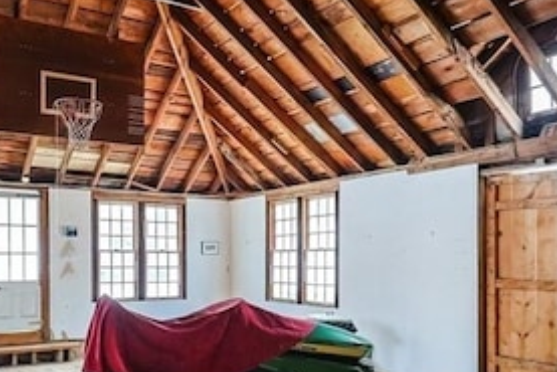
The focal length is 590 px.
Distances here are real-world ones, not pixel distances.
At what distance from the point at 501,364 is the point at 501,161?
210 centimetres

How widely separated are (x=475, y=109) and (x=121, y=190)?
5.42m

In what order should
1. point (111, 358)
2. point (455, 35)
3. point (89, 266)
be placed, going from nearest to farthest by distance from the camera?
point (111, 358)
point (455, 35)
point (89, 266)

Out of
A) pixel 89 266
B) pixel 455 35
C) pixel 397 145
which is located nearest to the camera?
pixel 455 35

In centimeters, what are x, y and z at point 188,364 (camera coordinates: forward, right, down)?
(331, -53, 104)

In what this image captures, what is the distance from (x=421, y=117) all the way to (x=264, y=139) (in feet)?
8.06

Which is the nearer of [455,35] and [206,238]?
[455,35]

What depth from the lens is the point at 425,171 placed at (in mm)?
7208

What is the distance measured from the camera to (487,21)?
18.3 feet

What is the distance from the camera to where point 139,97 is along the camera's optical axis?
269 inches

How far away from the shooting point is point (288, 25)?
6.54m

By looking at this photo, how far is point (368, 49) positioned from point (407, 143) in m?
1.30

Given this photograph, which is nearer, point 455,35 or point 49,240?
point 455,35

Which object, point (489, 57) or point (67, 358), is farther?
point (67, 358)

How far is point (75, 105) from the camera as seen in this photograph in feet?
20.6

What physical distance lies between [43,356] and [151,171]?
3.41 meters

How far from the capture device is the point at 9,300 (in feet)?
26.4

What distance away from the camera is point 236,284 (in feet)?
33.7

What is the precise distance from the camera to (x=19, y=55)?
5932 millimetres

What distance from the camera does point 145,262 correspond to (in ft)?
31.5

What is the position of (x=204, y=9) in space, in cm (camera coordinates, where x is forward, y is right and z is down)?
(673, -87, -195)

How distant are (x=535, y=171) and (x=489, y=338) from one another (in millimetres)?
1781

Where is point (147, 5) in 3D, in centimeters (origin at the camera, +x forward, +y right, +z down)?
(728, -163, -219)
